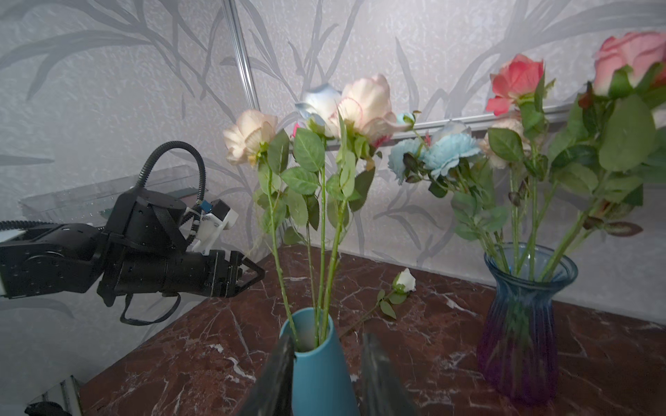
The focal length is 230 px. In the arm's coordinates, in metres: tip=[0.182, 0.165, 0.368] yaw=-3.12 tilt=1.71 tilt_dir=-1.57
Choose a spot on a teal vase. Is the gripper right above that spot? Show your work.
Teal vase: at (321, 374)
Going straight down, the gripper lands: below the image
Offset right in the image ~ -0.035 m
Offset up in the image ~ 0.129 m
Image right, in the arm's axes = (cos(yaw), sin(yaw)) = (cos(-3.12), sin(-3.12)) = (-1.000, -0.022)
Image up, in the arm's axes = (-sin(yaw), cos(yaw)) = (0.022, -1.000)
Move = offset right * image right + offset up * image up = -0.035 * (-1.000, -0.022) + 0.129 * (0.022, -1.000) = (0.038, -0.128) m
New position = tip + move = (0.182, 0.165) + (0.038, -0.128) = (0.220, 0.037) m
Length of the move = sqrt(0.038**2 + (-0.128)**2) = 0.134 m
Lined up (within 0.02 m)? 0.134 >= 0.02, so no
